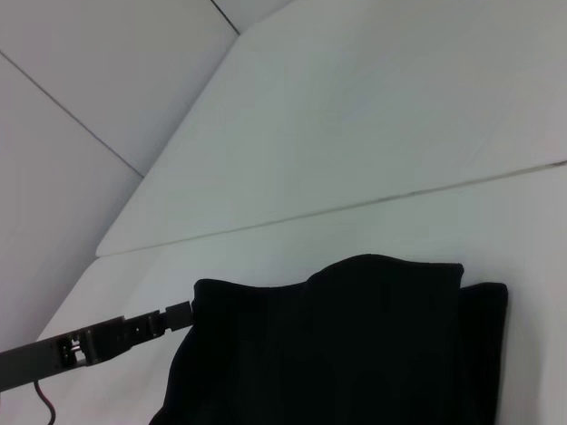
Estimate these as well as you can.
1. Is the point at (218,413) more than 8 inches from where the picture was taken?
yes
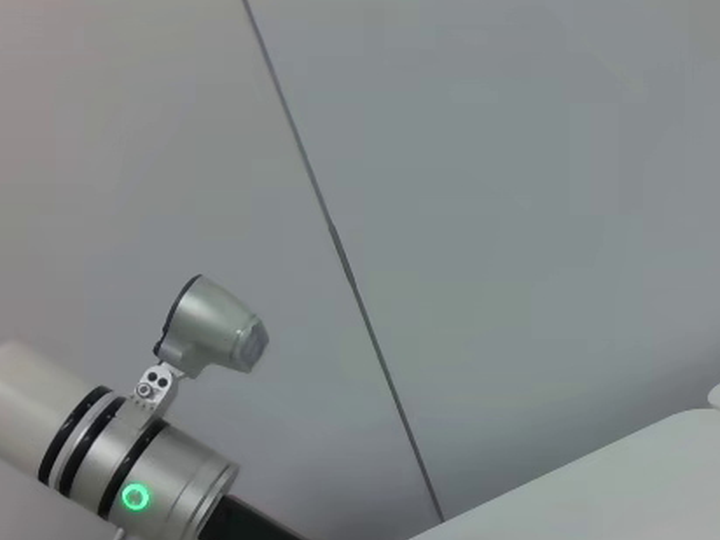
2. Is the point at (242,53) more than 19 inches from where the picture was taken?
yes
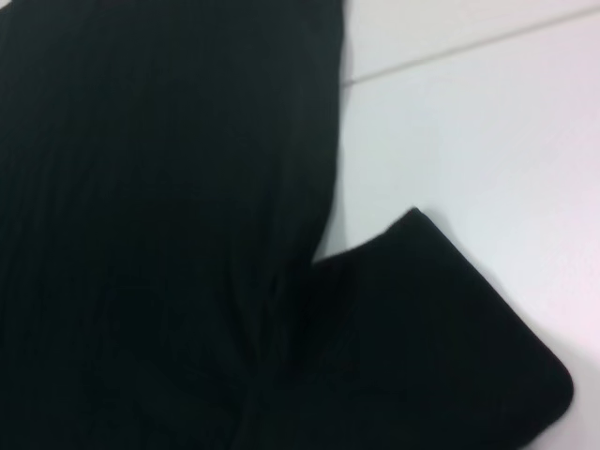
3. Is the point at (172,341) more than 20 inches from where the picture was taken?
no
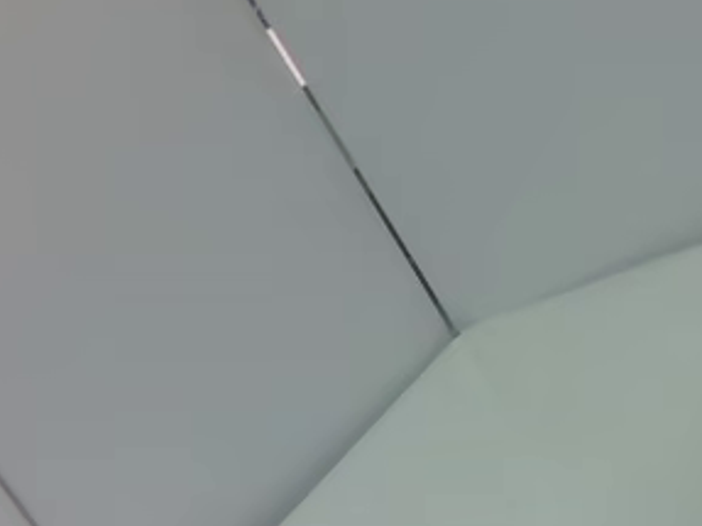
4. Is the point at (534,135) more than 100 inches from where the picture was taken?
no
